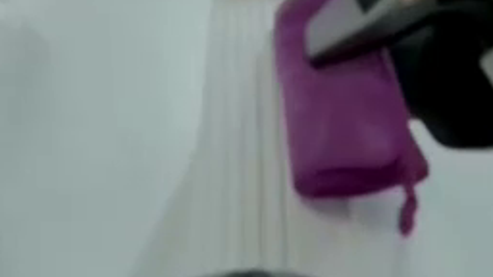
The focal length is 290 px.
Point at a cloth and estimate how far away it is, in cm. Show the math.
Location: (339, 108)
Edge pixels: (286, 126), (399, 87)
Span in the image = √((399 - 286)² + (126 - 87)²) = 120 px
Actual span ≈ 6.3 cm
Depth = focal length × actual span / span in the image = 290 × 6.3 / 120 = 15.2 cm
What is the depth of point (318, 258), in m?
0.146
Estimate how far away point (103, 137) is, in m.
0.686
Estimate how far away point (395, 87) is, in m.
0.131
